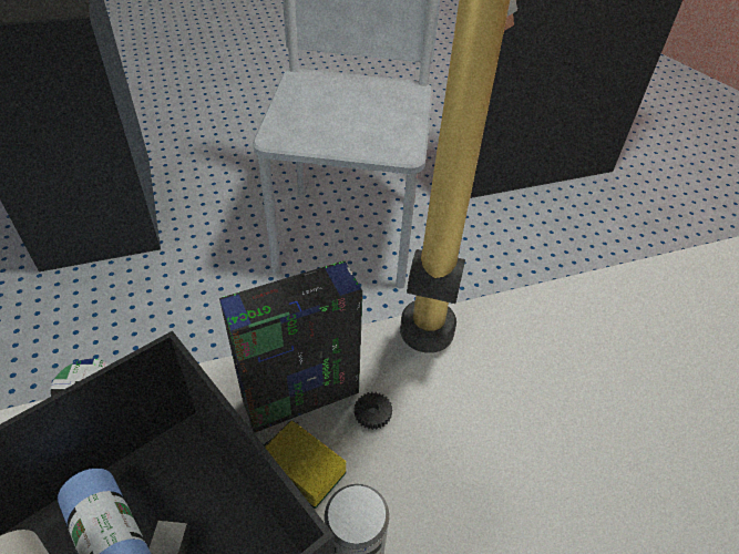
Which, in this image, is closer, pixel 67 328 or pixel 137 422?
pixel 137 422

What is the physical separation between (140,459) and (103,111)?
106.2 cm

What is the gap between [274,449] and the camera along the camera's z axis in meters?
0.754

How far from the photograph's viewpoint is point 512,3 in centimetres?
91.3

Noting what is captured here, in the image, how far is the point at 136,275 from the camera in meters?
1.829

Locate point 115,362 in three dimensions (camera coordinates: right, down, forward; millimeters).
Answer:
(-276, 93, 668)

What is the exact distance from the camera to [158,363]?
2.328 feet

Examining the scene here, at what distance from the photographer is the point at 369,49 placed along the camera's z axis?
5.578ft

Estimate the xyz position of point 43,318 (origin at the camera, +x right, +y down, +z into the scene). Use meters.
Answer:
(-0.902, 0.115, 1.709)

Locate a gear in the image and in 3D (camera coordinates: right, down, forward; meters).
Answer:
(369, 417), at (0.000, 0.187, 0.809)

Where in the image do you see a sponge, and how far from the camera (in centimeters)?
(307, 462), 74.3 centimeters

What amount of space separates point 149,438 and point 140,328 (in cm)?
98.2

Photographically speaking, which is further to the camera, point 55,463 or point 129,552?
point 55,463

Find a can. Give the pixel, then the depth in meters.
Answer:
(358, 531), 0.600 meters

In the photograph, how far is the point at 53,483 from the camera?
71.2 cm

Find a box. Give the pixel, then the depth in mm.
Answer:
[296,342], 703 mm

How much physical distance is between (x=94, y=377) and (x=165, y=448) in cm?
17.1

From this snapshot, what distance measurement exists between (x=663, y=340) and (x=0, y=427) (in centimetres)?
88.2

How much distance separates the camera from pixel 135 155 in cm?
174.3

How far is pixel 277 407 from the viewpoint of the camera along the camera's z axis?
0.782m
